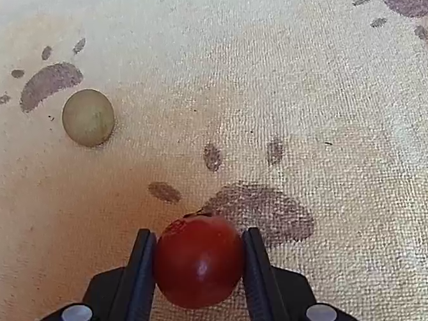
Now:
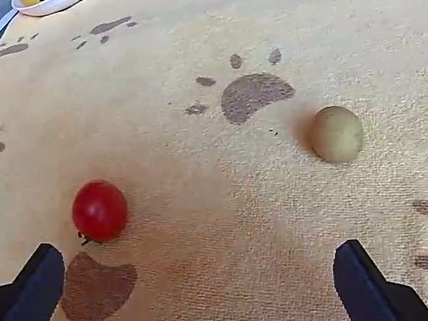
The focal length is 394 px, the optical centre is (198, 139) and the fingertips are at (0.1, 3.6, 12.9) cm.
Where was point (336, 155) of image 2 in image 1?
[83, 138]
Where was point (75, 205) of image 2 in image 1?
out of view
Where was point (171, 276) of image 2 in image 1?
out of view
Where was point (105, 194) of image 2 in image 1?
out of view
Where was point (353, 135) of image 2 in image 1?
[92, 118]
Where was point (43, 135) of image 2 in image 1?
out of view
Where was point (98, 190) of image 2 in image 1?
out of view
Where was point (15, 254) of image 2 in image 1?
out of view
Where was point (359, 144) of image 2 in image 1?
[107, 126]
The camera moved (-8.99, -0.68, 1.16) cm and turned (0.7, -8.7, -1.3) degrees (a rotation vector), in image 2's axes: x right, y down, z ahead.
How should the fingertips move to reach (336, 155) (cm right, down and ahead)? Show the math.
Match in image 1: (83, 138)
Lens distortion: small
Without the rotation = (83, 138) rotated by (-0.7, 8.7, 1.3) degrees = (146, 141)
Parallax in x = 146 - 336 = -190 px
Pixels from centre = 146 - 198 = -52 px
Depth = (focal length * move right - pixels from centre * move ahead) / parallax = (394 * (-8.99) - (-52) * 1.16) / (-190) = (-3542.06 - (-60.32)) / (-190) = -3481.74 / (-190) = 18.3 cm
Right of the camera: about 6.7 cm
Down from the camera: about 0.8 cm
Offset = (right, down, depth) - fingertips = (6.7, 0.8, 18.3) - (0.1, 3.6, 12.9) = (6.6, -2.8, 5.4) cm
Between the fingers? no
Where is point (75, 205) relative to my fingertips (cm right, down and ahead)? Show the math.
Match in image 1: out of view, so can't triangulate
Depth by eye: about 18.4 cm
Right of the camera: about -6.0 cm
Down from the camera: about 3.2 cm
Offset = (right, down, depth) - fingertips = (-6.0, 3.2, 18.4) - (0.1, 3.6, 12.9) = (-6.1, -0.4, 5.5) cm
Between the fingers? no
